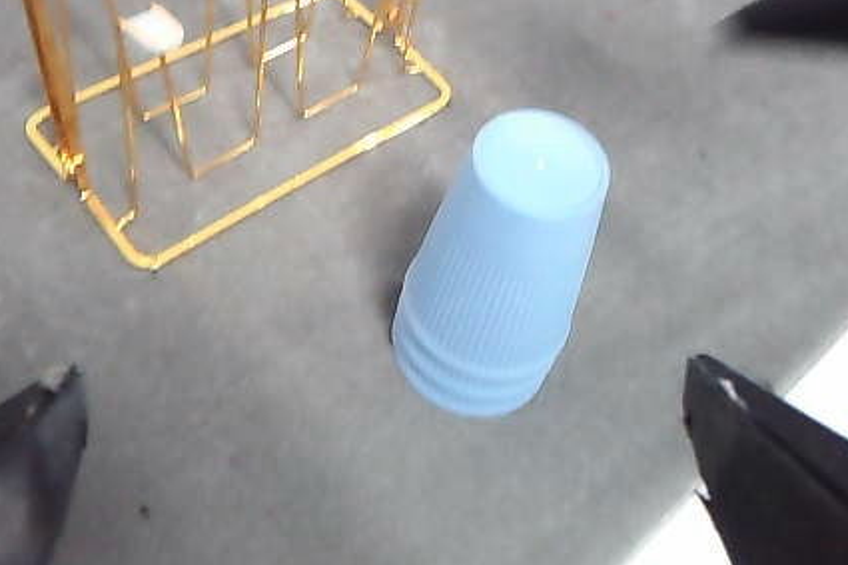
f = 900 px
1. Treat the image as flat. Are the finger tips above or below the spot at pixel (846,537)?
The finger tips appear above the spot at pixel (846,537) in the image.
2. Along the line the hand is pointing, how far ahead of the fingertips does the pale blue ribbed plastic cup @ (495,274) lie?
23.5 centimetres or so.
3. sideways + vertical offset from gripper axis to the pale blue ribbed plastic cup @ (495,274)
You'd move 4.4 centimetres right and 10.3 centimetres down.
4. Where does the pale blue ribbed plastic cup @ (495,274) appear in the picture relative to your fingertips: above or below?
In the picture, the pale blue ribbed plastic cup @ (495,274) is above the fingertips.
